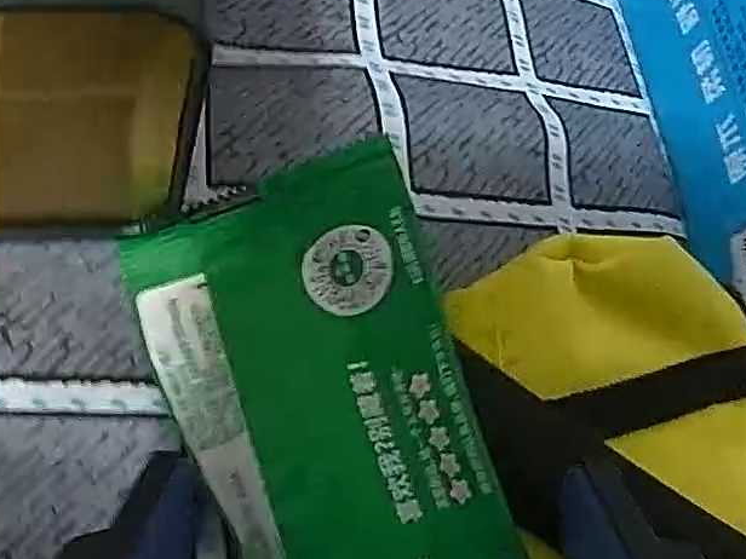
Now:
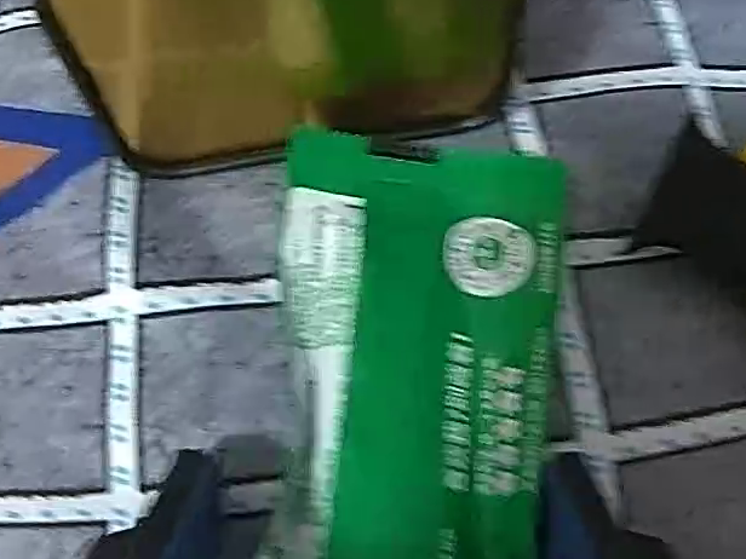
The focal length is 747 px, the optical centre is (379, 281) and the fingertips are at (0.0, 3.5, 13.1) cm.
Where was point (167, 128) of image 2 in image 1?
out of view
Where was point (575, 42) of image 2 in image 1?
[279, 144]
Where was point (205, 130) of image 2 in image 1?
out of view
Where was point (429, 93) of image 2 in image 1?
[89, 196]
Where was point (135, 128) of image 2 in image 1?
out of view
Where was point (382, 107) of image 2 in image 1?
[39, 202]
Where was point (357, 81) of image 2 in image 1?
[12, 174]
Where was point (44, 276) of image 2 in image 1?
out of view
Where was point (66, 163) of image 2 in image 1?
out of view
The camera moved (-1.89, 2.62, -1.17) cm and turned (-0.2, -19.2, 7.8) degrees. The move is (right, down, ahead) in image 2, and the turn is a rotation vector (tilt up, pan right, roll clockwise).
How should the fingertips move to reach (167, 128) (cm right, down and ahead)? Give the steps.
Match in image 1: out of view, so can't triangulate
Depth: about 13.9 cm
Right of the camera: about -4.1 cm
Down from the camera: about -3.0 cm
From the fingertips = (right, down, depth) - fingertips = (-4.1, -3.0, 13.9) - (0.0, 3.5, 13.1) = (-4.1, -6.5, 0.8) cm
Is that point where the fingertips would close? no
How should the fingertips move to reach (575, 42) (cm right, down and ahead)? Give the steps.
Match in image 1: (279, 144)
Lens distortion: too large to triangulate
Depth: about 16.3 cm
Right of the camera: about 4.6 cm
Down from the camera: about -5.5 cm
From the fingertips = (right, down, depth) - fingertips = (4.6, -5.5, 16.3) - (0.0, 3.5, 13.1) = (4.6, -9.0, 3.2) cm
Is that point where the fingertips would close? no
